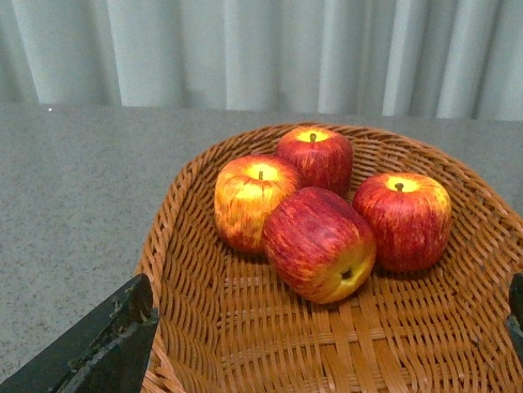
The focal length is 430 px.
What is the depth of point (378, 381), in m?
0.237
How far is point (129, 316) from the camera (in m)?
0.084
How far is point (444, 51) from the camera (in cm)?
63.5
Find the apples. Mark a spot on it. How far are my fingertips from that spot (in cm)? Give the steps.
Where the fingertips would meet: at (323, 280), depth ≈ 10.2 cm
Apples: at (318, 243), depth ≈ 25.4 cm
Ahead = object depth - fingertip depth = 25.4 - 10.2 = 15.2 cm
Right of the fingertips ≈ 1.0 cm
Down from the fingertips ≈ 1.0 cm
Distance = √(ahead² + right² + down²) = √(15.2² + 1.0² + 1.0²) = 15.3 cm
